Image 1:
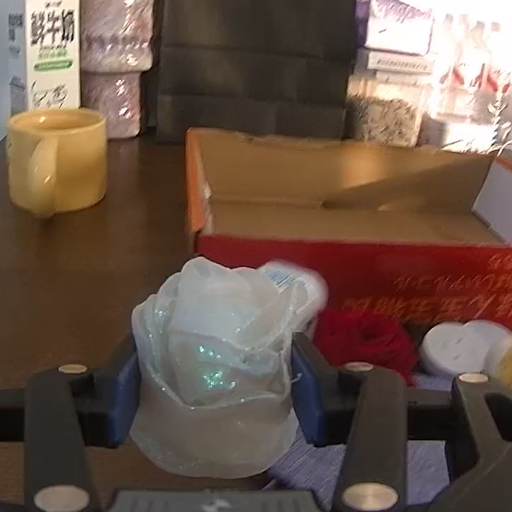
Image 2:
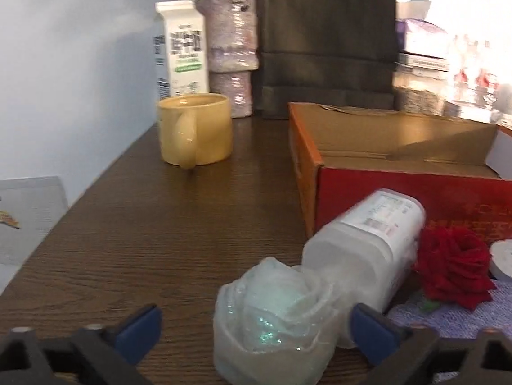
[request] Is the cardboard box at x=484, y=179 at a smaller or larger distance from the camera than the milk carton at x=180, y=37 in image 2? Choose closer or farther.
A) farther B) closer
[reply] B
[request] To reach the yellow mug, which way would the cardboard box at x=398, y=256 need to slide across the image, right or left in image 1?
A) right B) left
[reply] B
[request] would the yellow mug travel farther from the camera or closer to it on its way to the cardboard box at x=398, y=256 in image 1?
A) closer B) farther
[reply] A
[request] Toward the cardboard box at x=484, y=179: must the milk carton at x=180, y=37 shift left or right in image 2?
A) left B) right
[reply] B
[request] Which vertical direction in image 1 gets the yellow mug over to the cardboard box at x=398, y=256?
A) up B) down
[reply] B
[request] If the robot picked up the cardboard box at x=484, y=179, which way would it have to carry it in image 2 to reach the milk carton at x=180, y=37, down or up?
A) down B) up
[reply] B
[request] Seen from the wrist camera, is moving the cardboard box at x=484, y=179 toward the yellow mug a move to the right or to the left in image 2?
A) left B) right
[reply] A
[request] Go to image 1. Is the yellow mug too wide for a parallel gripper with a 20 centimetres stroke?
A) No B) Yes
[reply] A
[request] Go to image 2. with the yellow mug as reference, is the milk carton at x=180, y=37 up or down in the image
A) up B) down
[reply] A
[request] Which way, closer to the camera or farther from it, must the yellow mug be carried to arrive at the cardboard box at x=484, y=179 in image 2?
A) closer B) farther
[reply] A
